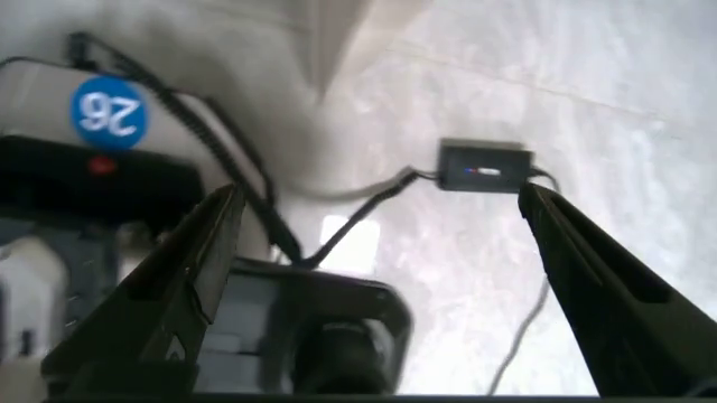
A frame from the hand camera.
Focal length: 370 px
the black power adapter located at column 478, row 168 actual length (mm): 215
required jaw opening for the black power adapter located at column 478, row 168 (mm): 98
